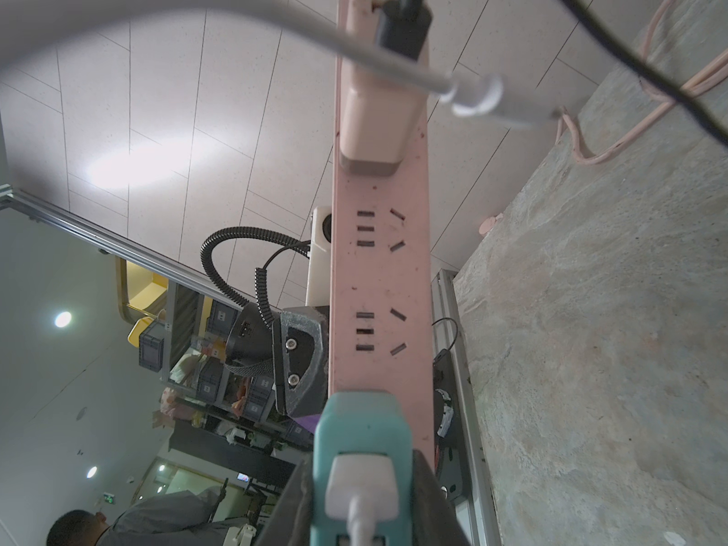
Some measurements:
[INFO] depth at the beige adapter at pixel <376, 128>: 10 cm
[INFO] camera depth of the pink power strip at pixel <378, 284>: 11 cm
[INFO] nearest to cam (the teal adapter at pixel <361, 426>|pixel <653, 369>): the teal adapter at pixel <361, 426>
[INFO] pixel <592, 396> distance from lens: 24 cm
[INFO] camera range to pixel <457, 160>: 54 cm
[INFO] camera range to pixel <457, 253>: 62 cm
[INFO] nearer item, pixel <607, 297> vs pixel <534, 302>: pixel <607, 297>
[INFO] camera-to-pixel <121, 44> distance: 53 cm
